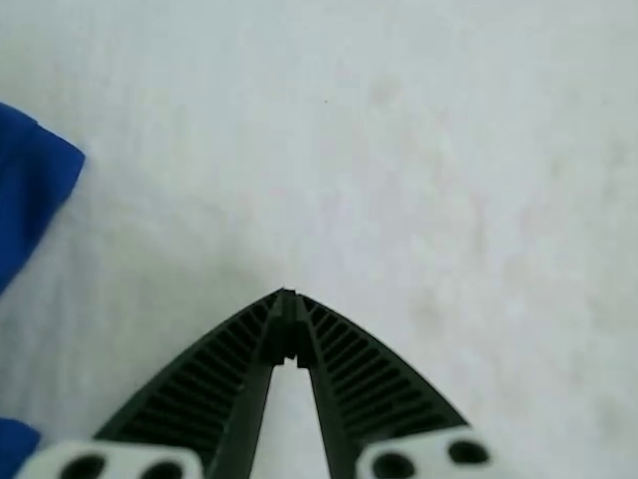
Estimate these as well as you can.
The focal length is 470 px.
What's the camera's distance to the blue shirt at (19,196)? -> 5.4 in
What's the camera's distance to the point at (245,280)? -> 6.0 in
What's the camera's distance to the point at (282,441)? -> 5.7 in
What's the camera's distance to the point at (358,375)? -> 3.8 in
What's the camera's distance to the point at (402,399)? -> 3.5 in
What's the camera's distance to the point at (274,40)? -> 6.6 in
